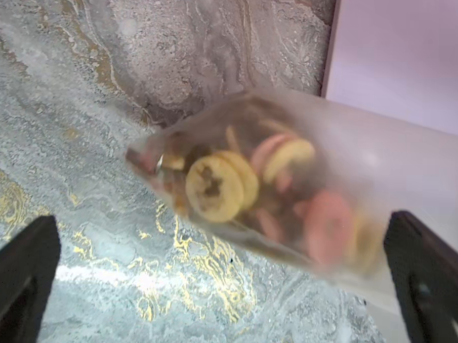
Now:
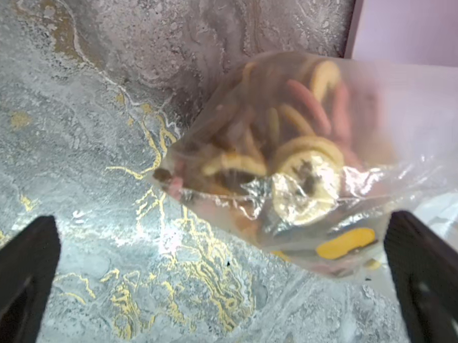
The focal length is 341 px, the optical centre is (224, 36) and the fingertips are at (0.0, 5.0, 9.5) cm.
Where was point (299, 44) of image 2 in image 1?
[284, 75]
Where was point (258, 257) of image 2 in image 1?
[257, 257]
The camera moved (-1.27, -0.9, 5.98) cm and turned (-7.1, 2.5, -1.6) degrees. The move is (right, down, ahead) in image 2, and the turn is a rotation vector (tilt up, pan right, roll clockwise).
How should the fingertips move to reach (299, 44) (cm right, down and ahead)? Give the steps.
Match in image 1: (284, 75)
Lens distortion: small
Corrected for the turn = (284, 75) rotated by (7.1, -2.5, 1.6) degrees = (268, 34)
Shift in x = 268 - 299 = -31 px
Pixels from centre = 268 - 224 = 44 px
Depth = (focal length * move right - pixels from centre * move ahead) / shift = (341 * (-1.27) - 44 * 5.98) / (-31) = (-433.07 - 263.12) / (-31) = -696.19 / (-31) = 22.5 cm
Right of the camera = (x - centre x) * depth / focal length = (299 - 224) * 22.5 / 341 = 4.9 cm
Down from the camera = (y - centre y) * depth / focal length = (44 - 36) * 22.5 / 341 = 0.5 cm
From the fingertips = (right, down, depth) - fingertips = (4.9, 0.5, 22.5) - (0.0, 5.0, 9.5) = (4.9, -4.5, 13.0) cm
Between the fingers? no
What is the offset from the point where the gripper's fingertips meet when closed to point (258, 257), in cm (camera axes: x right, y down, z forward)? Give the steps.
Match in image 1: (257, 257)
Lens distortion: small
Corrected for the turn = (257, 257) rotated by (7.1, -2.5, 1.6) degrees = (235, 201)
Shift in y = 201 - 257 = -56 px
Pixels from centre = 201 - 36 = 165 px
Depth = (focal length * move down - pixels from centre * move ahead) / shift = (341 * (-0.9) - 165 * 5.98) / (-56) = (-306.9 - 986.7) / (-56) = -1293.6 / (-56) = 23.1 cm
Right of the camera ≈ 2.3 cm
Down from the camera ≈ 14.1 cm
From the fingertips = (right, down, depth) - fingertips = (2.3, 14.1, 23.1) - (0.0, 5.0, 9.5) = (2.3, 9.1, 13.6) cm
Between the fingers? no
